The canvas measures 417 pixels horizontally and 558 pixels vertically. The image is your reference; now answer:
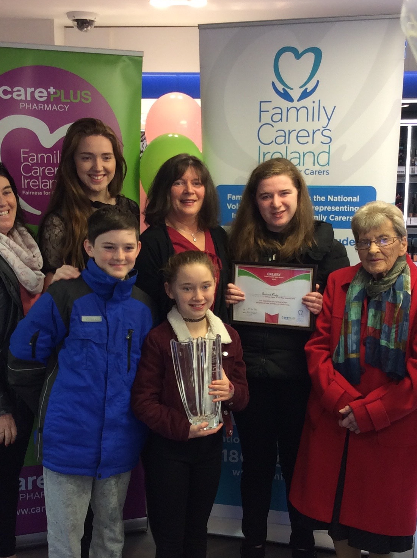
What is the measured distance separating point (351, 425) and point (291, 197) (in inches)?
38.7

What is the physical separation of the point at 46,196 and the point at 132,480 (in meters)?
1.50

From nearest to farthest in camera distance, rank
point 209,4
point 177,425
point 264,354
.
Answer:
point 177,425
point 264,354
point 209,4

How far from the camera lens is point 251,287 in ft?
10.6

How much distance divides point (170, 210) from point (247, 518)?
1.43 meters

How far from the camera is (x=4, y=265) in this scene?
3.00 m

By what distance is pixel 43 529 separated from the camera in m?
3.73

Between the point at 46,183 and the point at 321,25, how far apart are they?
1486 mm

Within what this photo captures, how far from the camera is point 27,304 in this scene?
10.5ft

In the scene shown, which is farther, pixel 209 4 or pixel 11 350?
pixel 209 4

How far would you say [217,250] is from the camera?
10.9 feet

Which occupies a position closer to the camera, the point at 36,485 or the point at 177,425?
the point at 177,425

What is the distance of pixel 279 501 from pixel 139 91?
214 cm

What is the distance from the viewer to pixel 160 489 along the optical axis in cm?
286

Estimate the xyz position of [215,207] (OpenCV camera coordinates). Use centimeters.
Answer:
(3, -31, 333)

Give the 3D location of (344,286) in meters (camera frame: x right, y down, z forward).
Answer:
(0.54, 0.03, 3.03)

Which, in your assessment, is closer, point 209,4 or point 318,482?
point 318,482

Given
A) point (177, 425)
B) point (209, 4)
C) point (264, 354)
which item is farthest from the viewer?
point (209, 4)

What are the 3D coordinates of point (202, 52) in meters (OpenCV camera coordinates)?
(-0.03, -1.11, 3.80)

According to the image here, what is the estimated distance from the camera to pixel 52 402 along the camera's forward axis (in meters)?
2.77

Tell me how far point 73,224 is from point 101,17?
2.93 metres

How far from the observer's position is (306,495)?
3034mm

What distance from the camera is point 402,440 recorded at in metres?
2.85
